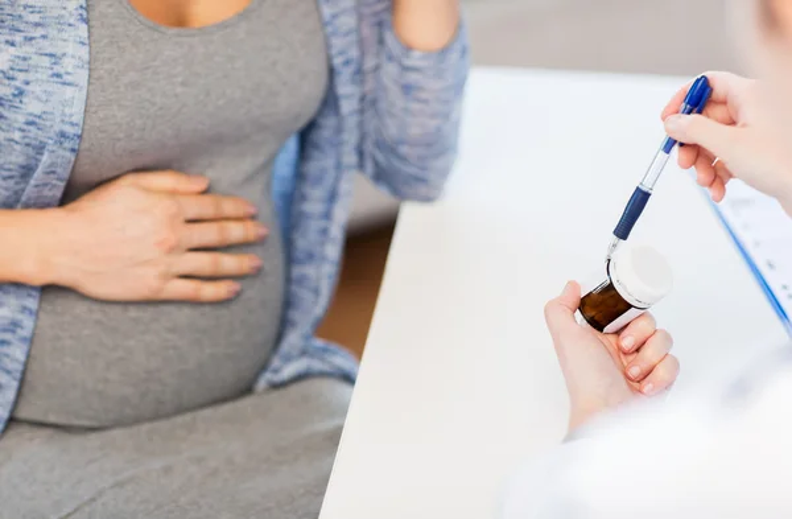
### Figure out the length of the blue pen seen at (658, 167).
135 millimeters

### is the white bottle cap seen at (640, 275) over 63 millimeters wide
No

### 80 millimeters wide hole, the brown pill bottle seen at (626, 288) pass or not
Yes

### Along the viewing direction, how far away is the brown pill bottle seen at (626, 288)?
800 millimeters

### What's the depth to the blue pen seen at (658, 167)?
872 millimeters

### Work out how far the white bottle cap seen at (640, 275) is from the camera's viewpoint.
798 millimeters

### Quick check: how far is the white bottle cap seen at (640, 275) from the brown pill bottle seen at (626, 288)?
12 millimeters

